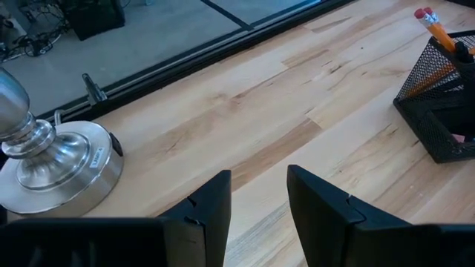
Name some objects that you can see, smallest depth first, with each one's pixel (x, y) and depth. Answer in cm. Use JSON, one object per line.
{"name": "pink eraser", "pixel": [420, 13], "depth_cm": 20.8}
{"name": "silver metal lamp", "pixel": [67, 169], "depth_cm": 25.8}
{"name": "orange pencil", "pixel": [432, 78], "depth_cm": 26.1}
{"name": "black mesh pencil holder", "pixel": [436, 99], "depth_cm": 29.2}

